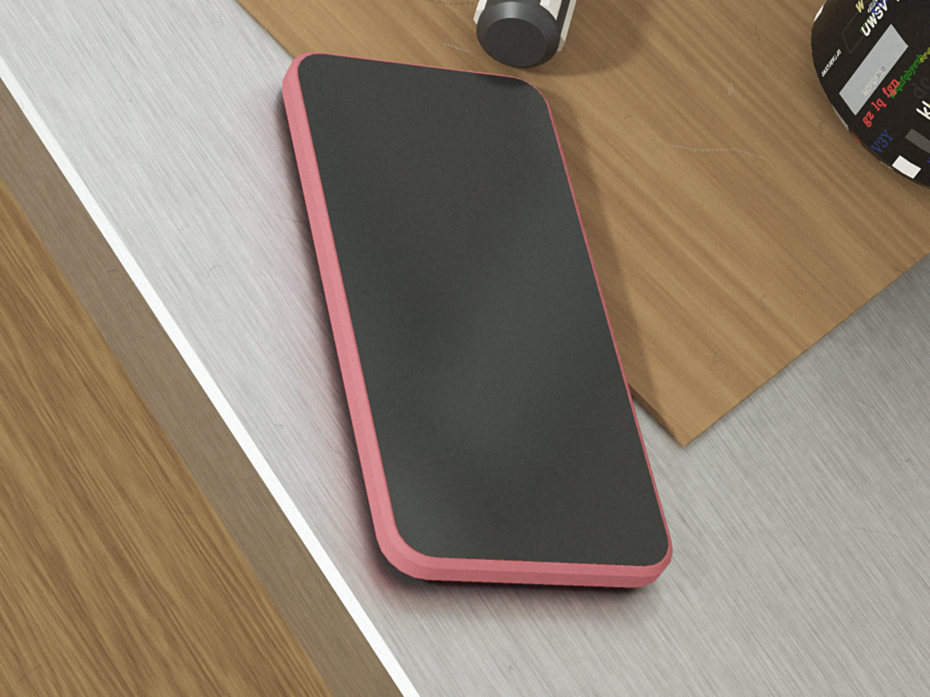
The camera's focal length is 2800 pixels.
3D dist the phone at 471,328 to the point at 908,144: 167 millimeters
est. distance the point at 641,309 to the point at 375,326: 86 millimeters
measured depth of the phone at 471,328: 693 millimeters
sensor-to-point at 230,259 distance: 689 millimeters
